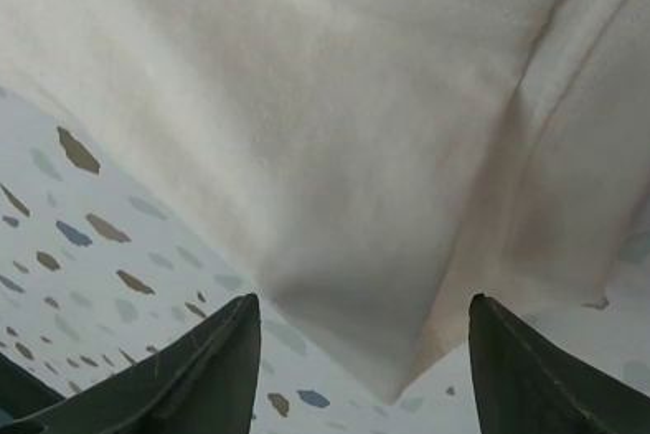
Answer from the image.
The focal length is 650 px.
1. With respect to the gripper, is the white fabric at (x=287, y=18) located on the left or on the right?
left
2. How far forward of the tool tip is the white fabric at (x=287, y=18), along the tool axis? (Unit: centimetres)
3.8 cm
